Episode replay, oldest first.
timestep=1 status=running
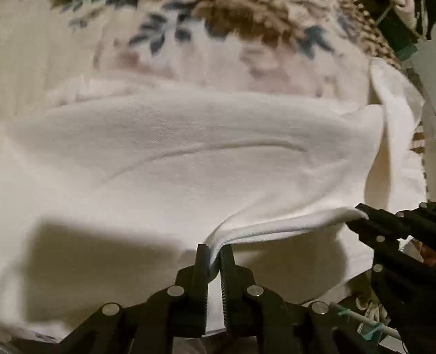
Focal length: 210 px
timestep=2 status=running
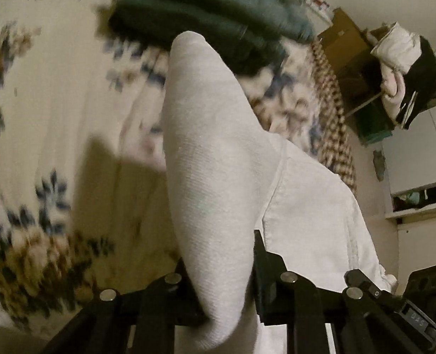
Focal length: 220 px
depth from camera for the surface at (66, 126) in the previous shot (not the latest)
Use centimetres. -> 13.1
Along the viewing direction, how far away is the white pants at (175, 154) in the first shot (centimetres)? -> 15.0
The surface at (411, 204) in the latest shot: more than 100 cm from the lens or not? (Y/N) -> Y
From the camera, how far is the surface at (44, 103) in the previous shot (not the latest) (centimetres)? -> 14.9
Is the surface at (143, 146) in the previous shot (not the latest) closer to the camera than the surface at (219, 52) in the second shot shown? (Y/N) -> Y
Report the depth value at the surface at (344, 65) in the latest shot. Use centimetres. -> 153.5
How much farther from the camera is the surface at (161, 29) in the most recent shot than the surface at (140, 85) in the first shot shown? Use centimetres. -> 9.6
